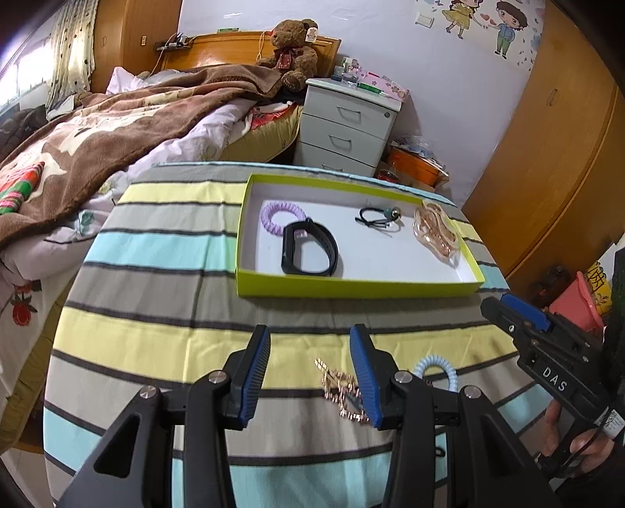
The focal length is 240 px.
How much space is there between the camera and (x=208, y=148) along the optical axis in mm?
526

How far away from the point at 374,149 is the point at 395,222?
0.757 metres

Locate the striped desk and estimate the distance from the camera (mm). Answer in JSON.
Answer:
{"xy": [163, 281], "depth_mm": 190}

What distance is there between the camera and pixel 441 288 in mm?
224

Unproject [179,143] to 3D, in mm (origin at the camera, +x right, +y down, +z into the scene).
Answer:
(-311, -301, 459)

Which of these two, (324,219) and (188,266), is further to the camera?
(324,219)

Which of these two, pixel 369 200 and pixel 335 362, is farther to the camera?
pixel 369 200

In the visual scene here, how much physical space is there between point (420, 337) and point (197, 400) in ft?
0.677

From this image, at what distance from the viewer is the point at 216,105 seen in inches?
23.33

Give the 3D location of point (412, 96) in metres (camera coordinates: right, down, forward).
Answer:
(0.578, -0.962, 0.992)

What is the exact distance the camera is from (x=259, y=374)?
0.093m

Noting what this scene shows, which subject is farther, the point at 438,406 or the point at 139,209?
the point at 139,209

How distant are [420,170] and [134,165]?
122.7cm

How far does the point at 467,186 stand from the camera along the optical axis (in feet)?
3.964

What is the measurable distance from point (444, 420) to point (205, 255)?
0.224 metres

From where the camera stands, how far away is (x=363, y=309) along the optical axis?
0.217 metres

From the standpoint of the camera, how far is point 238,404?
67 mm

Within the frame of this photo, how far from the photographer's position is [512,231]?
669 millimetres
